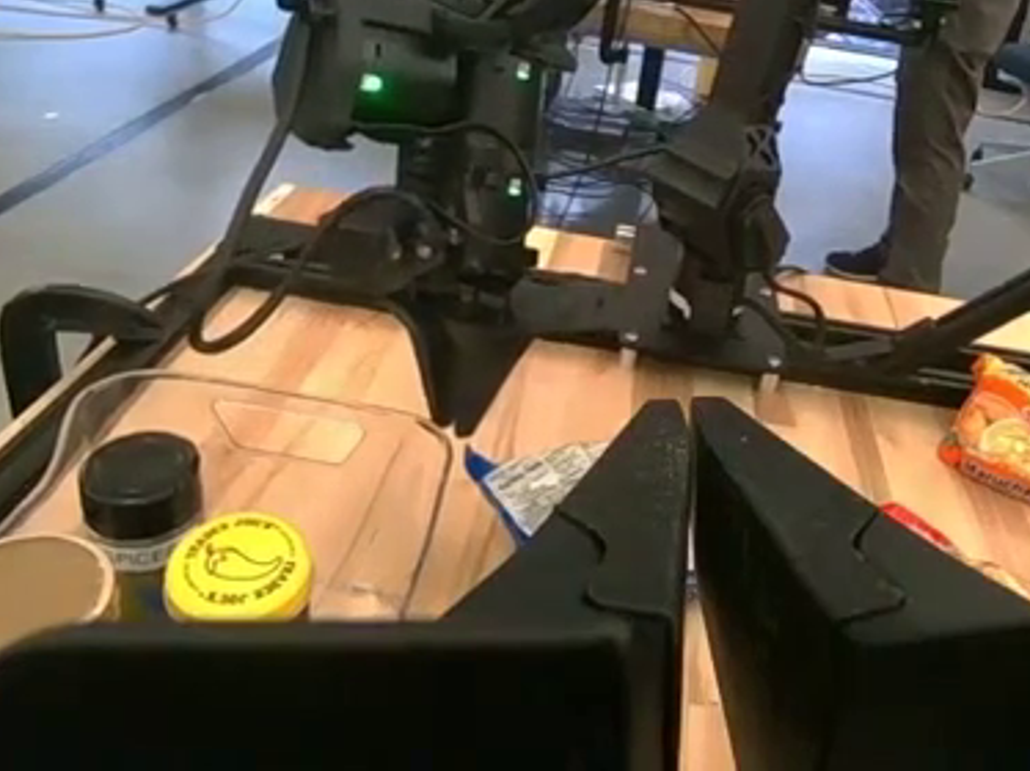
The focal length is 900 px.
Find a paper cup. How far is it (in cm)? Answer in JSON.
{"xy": [23, 587], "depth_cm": 29.6}
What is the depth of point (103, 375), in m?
0.555
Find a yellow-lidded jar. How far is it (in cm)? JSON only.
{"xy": [238, 579], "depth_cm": 30.9}
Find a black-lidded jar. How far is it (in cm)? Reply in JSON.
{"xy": [141, 491], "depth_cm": 34.4}
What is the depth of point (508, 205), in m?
0.445
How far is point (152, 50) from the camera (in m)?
3.688
